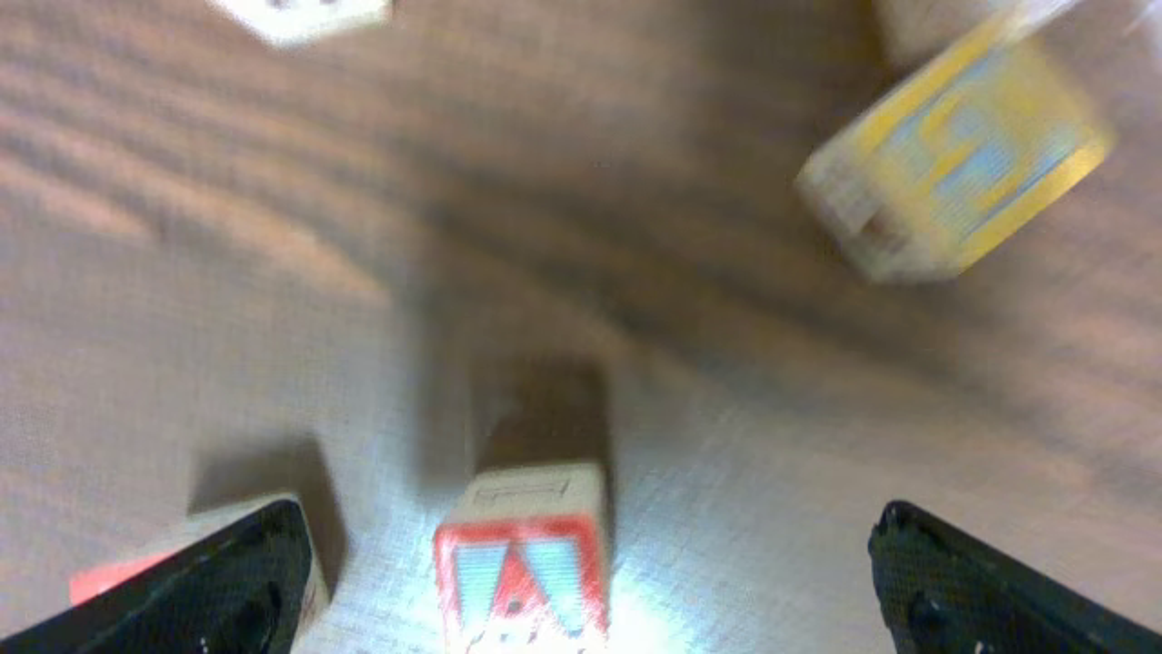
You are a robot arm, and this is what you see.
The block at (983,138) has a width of 1.2 in.
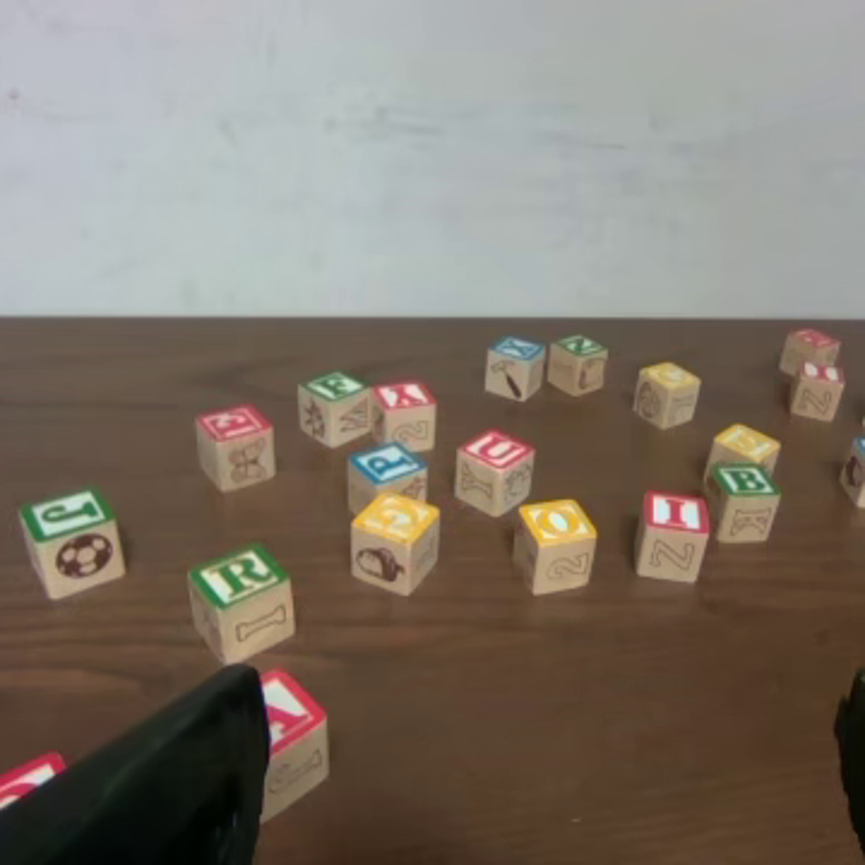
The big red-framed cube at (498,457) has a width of 1.8 in.
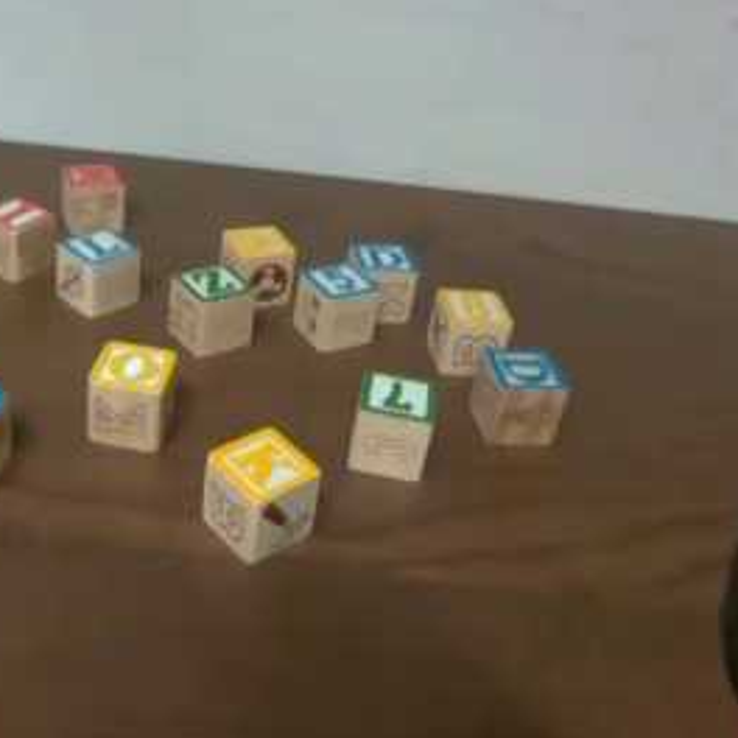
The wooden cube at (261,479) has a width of 1.7 in.
